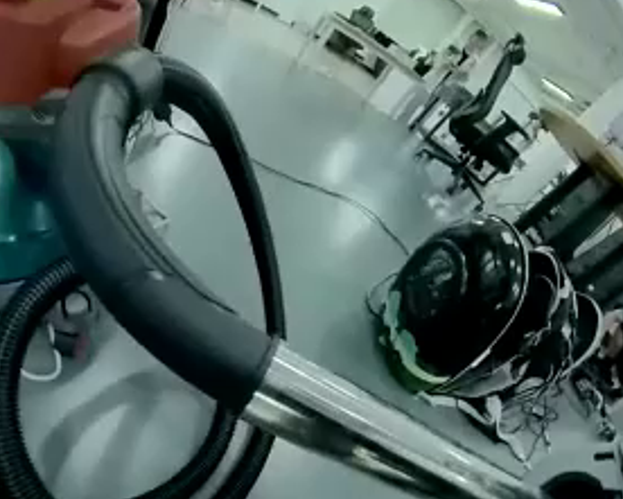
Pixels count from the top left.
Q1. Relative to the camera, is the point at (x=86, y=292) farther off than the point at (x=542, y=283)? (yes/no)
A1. No

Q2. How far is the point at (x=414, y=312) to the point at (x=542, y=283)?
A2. 33.0 centimeters

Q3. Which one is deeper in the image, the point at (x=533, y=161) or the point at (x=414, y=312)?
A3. The point at (x=533, y=161)

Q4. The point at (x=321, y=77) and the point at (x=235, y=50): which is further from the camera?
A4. The point at (x=321, y=77)

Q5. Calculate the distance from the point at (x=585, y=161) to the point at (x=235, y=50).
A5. 216.6 centimeters

